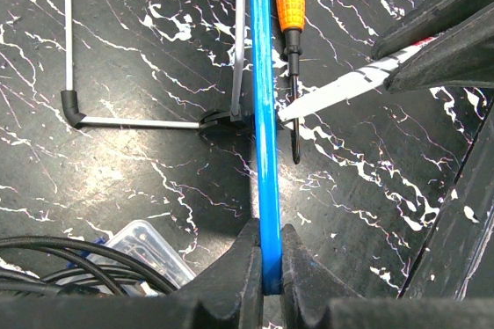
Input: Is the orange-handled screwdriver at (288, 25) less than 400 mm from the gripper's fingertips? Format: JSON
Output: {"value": true}
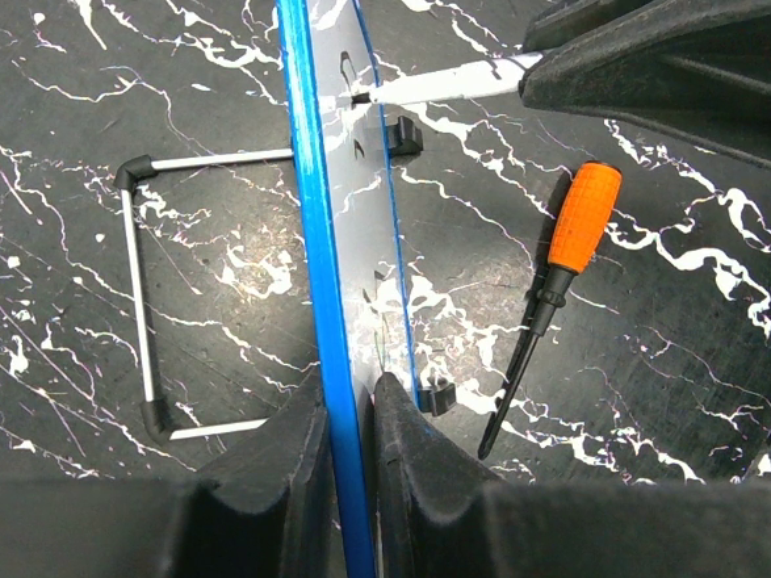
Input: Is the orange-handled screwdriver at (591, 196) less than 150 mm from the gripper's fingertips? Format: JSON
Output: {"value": false}
